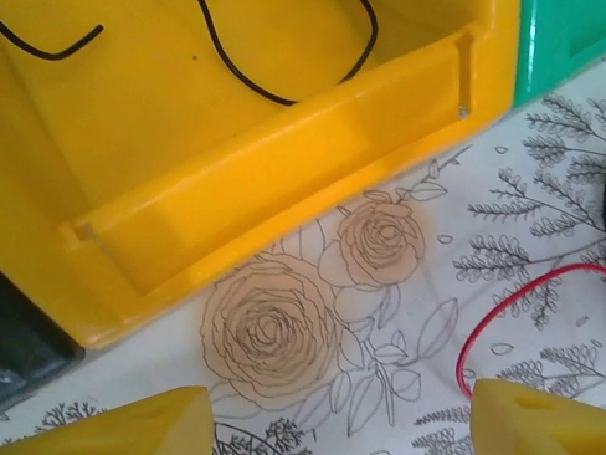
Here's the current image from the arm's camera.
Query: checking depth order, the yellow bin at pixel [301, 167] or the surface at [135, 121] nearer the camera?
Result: the yellow bin at pixel [301, 167]
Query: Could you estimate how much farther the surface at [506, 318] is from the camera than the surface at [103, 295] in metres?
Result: approximately 0.049 m
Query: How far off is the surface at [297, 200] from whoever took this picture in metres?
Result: approximately 0.110 m
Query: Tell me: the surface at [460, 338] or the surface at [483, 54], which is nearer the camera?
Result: the surface at [483, 54]
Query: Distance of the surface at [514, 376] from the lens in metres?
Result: approximately 0.141 m
